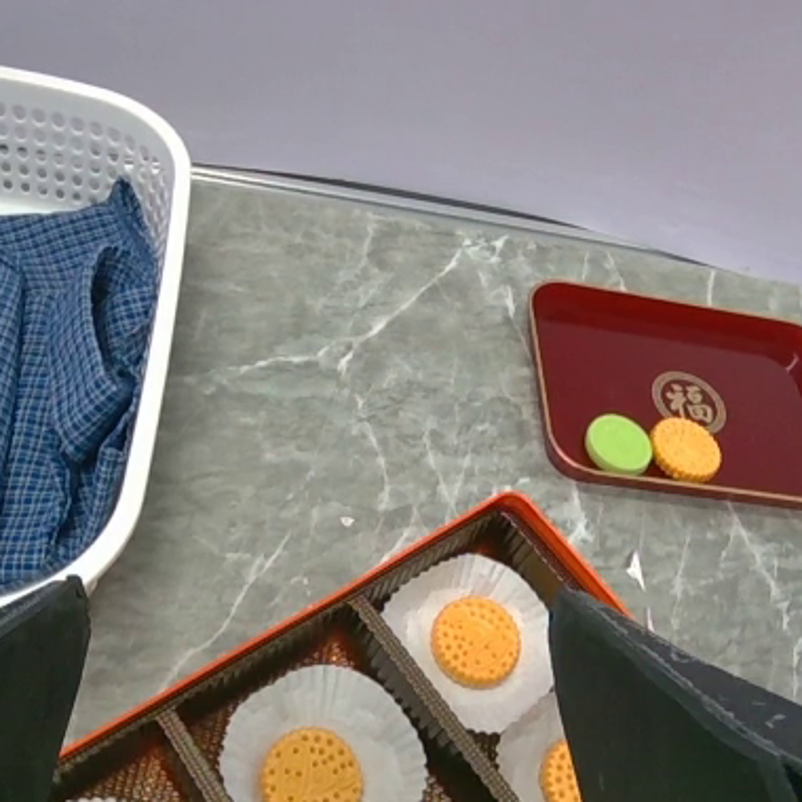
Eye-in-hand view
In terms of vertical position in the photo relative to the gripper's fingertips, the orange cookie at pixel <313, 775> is further down.
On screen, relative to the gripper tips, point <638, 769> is lower.
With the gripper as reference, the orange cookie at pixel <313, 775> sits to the left.
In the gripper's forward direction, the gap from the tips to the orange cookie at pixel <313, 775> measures 2.6 inches.
